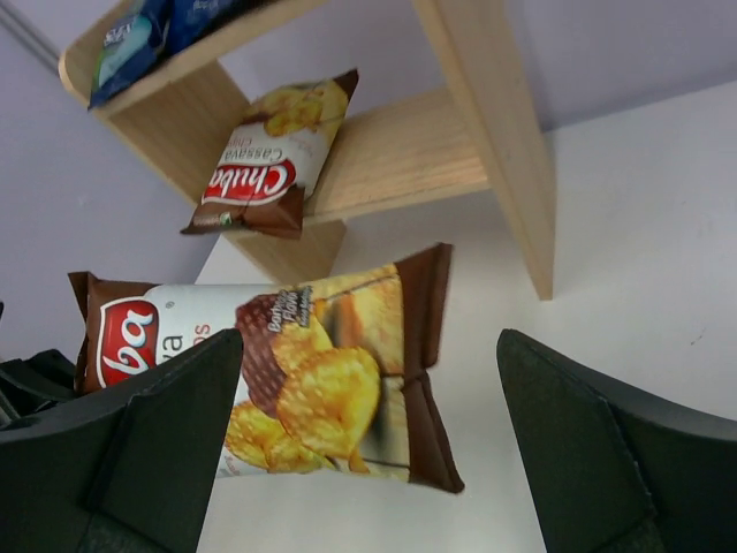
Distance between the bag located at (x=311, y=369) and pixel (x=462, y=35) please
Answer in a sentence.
The Euclidean distance from the bag located at (x=311, y=369) to pixel (x=462, y=35) measures 28.0 cm.

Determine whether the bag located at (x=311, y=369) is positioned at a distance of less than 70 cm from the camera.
yep

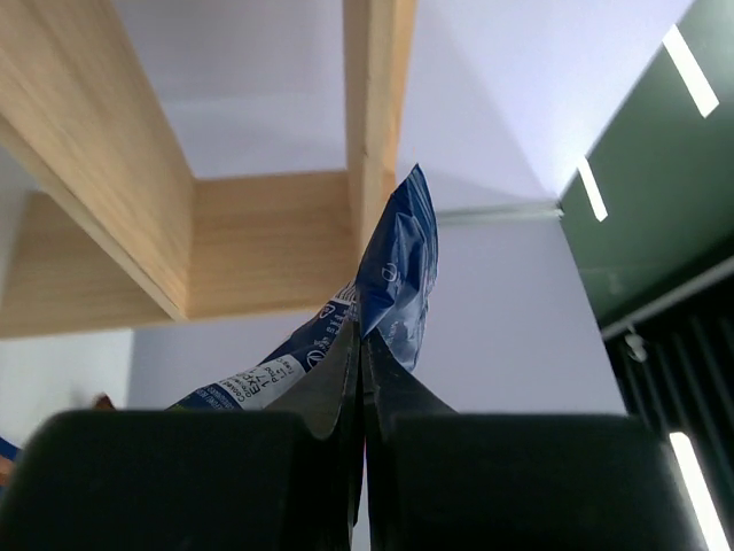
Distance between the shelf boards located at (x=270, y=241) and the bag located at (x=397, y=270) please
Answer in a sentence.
The Euclidean distance from the shelf boards located at (x=270, y=241) to the bag located at (x=397, y=270) measures 43.9 cm.

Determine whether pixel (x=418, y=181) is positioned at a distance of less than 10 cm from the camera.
nope

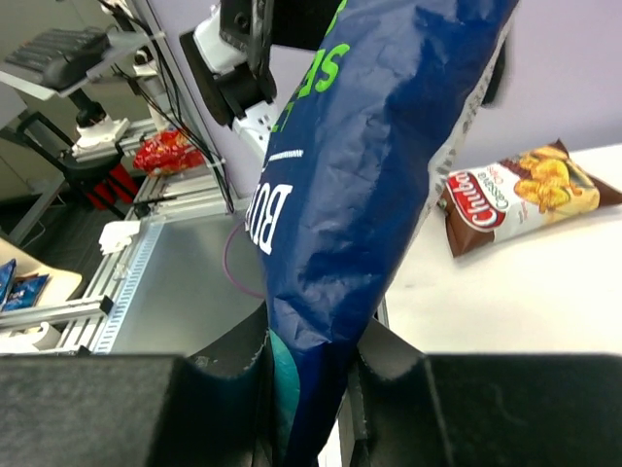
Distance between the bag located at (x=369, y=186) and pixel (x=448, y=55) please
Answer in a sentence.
The Euclidean distance from the bag located at (x=369, y=186) to pixel (x=448, y=55) measures 3.1 cm.

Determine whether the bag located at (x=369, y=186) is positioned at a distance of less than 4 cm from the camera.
nope

